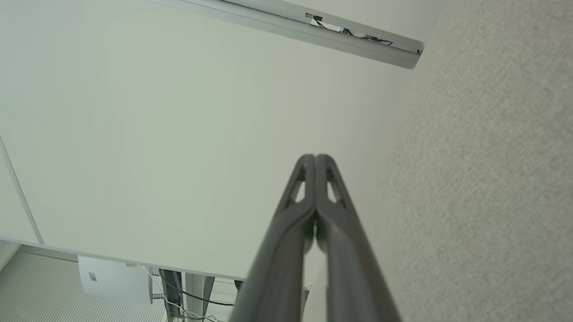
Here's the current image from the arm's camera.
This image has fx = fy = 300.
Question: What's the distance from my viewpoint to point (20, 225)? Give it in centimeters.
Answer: It's roughly 117.3 cm from the lens.

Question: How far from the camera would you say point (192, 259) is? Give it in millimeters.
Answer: Somewhere near 1213 mm.

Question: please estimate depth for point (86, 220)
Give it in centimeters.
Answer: 110.9 cm or so.

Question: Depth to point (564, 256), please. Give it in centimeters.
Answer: About 13.0 cm.

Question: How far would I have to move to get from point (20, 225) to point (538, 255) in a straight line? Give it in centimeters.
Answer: It's about 151.1 cm.

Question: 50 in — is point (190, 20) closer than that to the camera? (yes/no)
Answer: Yes.

